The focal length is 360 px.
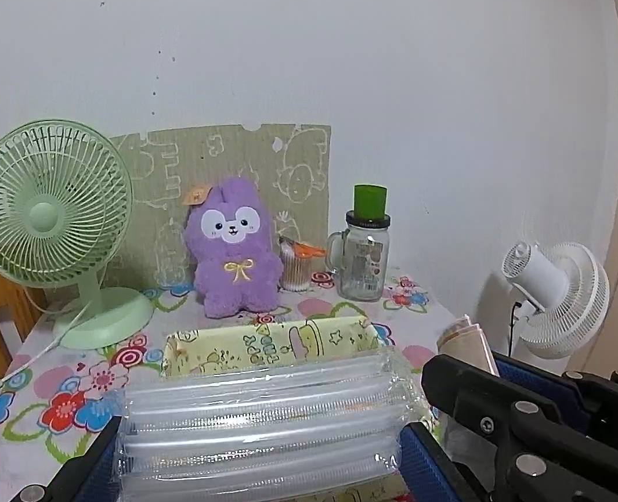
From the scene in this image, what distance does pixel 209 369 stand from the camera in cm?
31.5

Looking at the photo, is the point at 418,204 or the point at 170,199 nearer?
the point at 170,199

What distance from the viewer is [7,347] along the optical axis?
0.529m

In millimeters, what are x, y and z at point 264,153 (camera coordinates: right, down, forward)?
(-72, -170, 598)

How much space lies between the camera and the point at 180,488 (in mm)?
83

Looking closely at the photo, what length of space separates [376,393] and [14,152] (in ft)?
1.381

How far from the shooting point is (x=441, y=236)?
759 millimetres

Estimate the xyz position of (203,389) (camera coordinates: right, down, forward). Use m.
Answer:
(-0.033, 0.043, 0.104)

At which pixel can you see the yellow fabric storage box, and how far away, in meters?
[273,345], 0.326 meters

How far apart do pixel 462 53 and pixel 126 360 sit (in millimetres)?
840

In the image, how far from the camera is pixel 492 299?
2.868 ft

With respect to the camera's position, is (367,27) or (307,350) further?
(367,27)

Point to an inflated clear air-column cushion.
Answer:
(261, 429)

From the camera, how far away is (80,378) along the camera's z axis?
0.361 metres

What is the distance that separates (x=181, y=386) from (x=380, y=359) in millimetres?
68

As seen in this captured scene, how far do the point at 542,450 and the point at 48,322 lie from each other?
645mm

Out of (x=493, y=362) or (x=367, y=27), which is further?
(x=367, y=27)

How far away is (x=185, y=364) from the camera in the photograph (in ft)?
0.994

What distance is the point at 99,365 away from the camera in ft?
1.277
